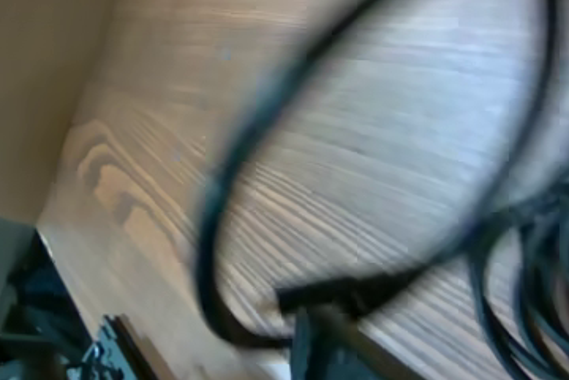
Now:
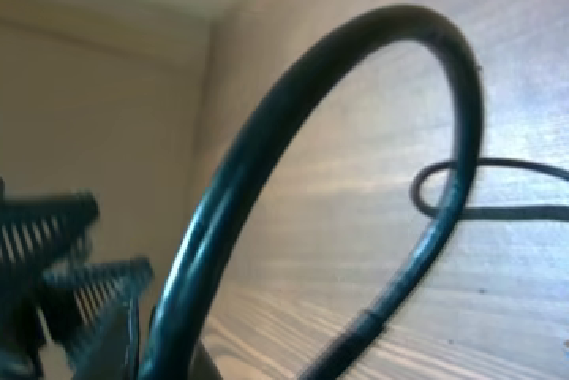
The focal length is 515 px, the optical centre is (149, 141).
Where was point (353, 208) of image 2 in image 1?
[265, 44]
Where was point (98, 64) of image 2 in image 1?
out of view
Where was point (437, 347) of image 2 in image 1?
[298, 194]
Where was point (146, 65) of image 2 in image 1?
out of view
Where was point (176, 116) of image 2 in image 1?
out of view
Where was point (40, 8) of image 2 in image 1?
out of view
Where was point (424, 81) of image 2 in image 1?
out of view
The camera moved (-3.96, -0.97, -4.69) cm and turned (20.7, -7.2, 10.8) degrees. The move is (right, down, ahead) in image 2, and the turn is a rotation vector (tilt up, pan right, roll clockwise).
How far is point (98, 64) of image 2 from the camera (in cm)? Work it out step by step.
Match in image 1: out of view, so can't triangulate
Estimated depth ≈ 100.4 cm
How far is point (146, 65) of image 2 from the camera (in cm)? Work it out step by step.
Match in image 1: out of view, so can't triangulate
Estimated depth ≈ 102.0 cm
